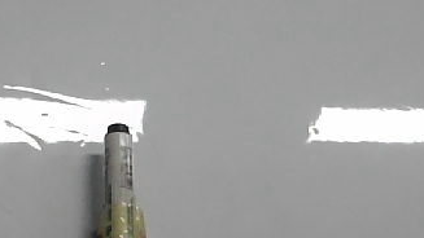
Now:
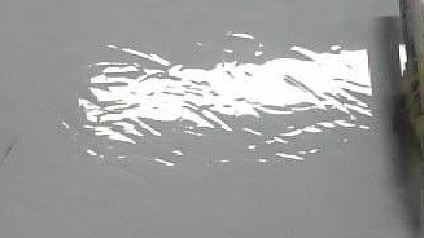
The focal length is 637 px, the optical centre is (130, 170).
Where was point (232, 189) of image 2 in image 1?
out of view
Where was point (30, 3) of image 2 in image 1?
out of view
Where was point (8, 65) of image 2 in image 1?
out of view
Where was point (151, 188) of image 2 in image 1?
out of view
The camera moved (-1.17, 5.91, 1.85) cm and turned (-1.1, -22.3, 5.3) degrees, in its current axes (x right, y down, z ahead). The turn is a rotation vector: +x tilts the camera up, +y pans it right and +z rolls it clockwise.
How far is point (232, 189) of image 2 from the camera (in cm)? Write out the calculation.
Same point in image 1: out of view, so can't triangulate
Estimated depth ≈ 29.2 cm
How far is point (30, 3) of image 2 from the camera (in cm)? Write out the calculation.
Same point in image 1: out of view, so can't triangulate
Estimated depth ≈ 32.4 cm
